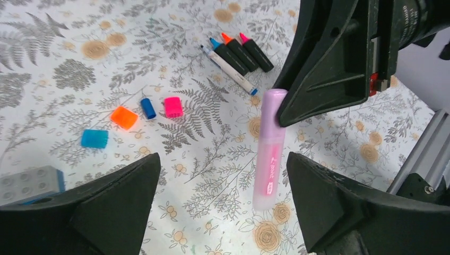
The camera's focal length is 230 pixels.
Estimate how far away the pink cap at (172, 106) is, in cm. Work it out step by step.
Physical size ≈ 3.3 cm
Endpoints: (171, 97), (175, 117)
Apparent size = √((175 − 171)² + (117 − 97)²) = 20 px
Distance from the camera = focal length × physical size / apparent size = 230 × 3.3 / 20 = 38.0 cm
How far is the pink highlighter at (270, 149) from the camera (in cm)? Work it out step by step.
Physical size ≈ 2.1 cm
Endpoints: (258, 148), (281, 150)
Apparent size = √((281 − 258)² + (150 − 148)²) = 23 px
Distance from the camera = focal length × physical size / apparent size = 230 × 2.1 / 23 = 21.0 cm
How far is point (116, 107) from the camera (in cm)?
35.7
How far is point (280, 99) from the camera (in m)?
0.186
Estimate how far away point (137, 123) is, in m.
0.355
